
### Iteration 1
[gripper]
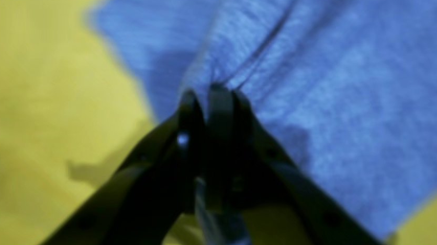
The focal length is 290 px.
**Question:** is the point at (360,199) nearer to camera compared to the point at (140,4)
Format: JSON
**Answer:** {"value": true}

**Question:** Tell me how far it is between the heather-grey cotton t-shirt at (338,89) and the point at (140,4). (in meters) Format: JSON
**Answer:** {"value_m": 0.146}

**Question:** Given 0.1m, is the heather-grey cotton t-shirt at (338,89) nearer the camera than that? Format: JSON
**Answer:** {"value": false}


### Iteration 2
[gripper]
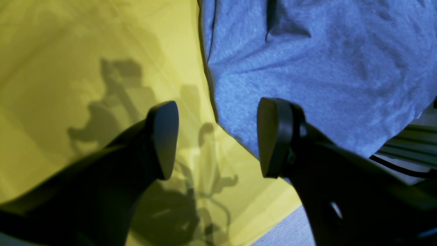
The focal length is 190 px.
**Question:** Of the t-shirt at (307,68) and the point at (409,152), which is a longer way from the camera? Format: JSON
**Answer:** {"value": "point at (409,152)"}

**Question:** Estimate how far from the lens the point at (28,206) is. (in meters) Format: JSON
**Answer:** {"value_m": 0.043}

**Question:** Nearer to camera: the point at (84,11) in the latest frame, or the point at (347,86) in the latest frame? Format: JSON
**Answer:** {"value": "point at (84,11) in the latest frame"}

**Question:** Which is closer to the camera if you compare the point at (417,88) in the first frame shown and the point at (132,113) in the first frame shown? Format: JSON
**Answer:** {"value": "point at (417,88) in the first frame shown"}

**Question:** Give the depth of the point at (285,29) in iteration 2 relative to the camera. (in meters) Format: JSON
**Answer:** {"value_m": 0.266}

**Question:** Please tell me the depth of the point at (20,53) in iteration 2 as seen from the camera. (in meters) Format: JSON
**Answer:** {"value_m": 0.227}

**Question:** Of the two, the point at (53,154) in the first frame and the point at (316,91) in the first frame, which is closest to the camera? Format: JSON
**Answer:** {"value": "point at (316,91) in the first frame"}

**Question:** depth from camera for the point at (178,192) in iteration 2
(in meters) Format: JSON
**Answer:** {"value_m": 0.278}

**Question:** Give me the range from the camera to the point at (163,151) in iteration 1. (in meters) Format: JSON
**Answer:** {"value_m": 0.090}

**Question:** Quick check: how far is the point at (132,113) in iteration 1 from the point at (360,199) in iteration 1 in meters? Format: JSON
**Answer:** {"value_m": 0.162}

